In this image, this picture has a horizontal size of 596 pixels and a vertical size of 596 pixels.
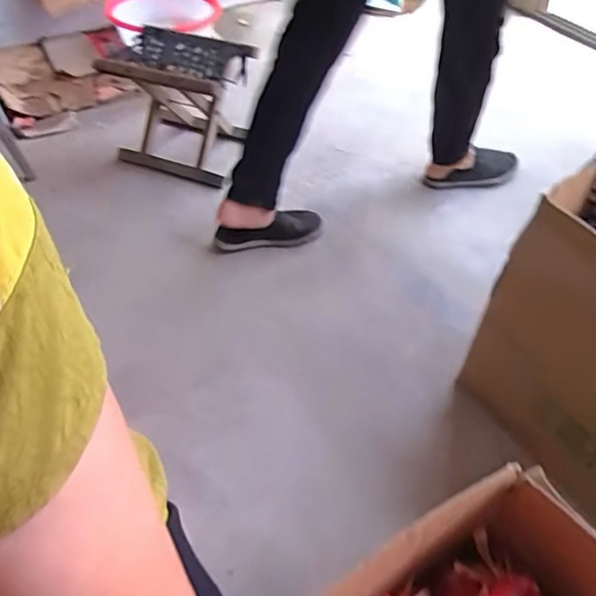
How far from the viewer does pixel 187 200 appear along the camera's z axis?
1.35 meters

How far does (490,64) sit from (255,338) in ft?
2.49

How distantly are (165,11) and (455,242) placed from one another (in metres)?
1.33

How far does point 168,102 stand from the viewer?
141.1cm

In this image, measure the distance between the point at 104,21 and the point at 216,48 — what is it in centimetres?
77.8

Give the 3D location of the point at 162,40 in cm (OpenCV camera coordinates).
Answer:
(-33.2, -63.3, 133.5)

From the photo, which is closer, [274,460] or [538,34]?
[274,460]

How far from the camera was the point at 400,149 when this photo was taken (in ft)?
4.87

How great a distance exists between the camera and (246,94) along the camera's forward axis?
1.39 m

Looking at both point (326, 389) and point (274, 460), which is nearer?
point (274, 460)

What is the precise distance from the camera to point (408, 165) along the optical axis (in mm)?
1442

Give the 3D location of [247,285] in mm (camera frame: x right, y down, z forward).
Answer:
(-109, -26, 1182)

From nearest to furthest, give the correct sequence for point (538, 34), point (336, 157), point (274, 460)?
1. point (274, 460)
2. point (336, 157)
3. point (538, 34)

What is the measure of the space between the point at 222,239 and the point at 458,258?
0.52m

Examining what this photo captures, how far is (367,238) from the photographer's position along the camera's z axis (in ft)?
4.15

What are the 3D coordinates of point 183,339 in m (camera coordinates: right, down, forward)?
(-0.228, 0.082, 1.081)

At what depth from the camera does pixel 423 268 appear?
1196 millimetres

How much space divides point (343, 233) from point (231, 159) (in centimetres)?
44.9

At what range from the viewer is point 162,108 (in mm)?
1498

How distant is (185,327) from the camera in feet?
3.61

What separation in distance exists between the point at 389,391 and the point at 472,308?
257 millimetres

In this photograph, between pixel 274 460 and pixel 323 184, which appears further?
pixel 323 184

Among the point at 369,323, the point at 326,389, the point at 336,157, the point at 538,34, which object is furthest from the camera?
the point at 538,34
